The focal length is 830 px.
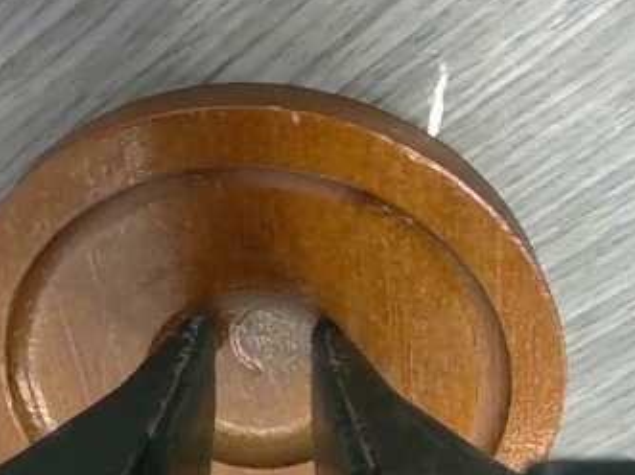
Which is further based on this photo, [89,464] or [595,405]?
[595,405]

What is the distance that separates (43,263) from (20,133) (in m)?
0.022

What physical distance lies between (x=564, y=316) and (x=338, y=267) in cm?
4.4

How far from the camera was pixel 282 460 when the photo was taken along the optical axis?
15.8cm

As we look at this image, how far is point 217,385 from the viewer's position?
0.500ft

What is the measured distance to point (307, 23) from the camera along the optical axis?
12.7cm

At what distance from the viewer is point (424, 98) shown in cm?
13.2

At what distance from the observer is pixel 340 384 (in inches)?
4.35

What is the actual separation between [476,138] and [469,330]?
3.3 cm

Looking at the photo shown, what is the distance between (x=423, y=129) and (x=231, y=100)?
0.031m

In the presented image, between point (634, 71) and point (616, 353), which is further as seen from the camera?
point (616, 353)

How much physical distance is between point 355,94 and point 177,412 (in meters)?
0.058

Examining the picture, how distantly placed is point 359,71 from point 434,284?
3.7 centimetres

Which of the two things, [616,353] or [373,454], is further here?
[616,353]

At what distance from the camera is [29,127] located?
13.6cm

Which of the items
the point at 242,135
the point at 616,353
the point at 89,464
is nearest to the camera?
the point at 89,464

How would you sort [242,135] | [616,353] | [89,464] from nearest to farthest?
[89,464], [242,135], [616,353]

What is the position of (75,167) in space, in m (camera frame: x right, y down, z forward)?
(-0.039, -0.011, 0.131)

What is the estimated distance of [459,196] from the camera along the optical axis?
13.0 centimetres

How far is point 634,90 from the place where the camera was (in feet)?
0.429

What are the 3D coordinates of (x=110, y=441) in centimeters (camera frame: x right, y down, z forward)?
(-2.2, 2.2, 8.8)

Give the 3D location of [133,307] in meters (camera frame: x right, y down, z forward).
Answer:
(-0.033, 0.012, 0.145)

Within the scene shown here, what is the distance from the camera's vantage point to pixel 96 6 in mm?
126
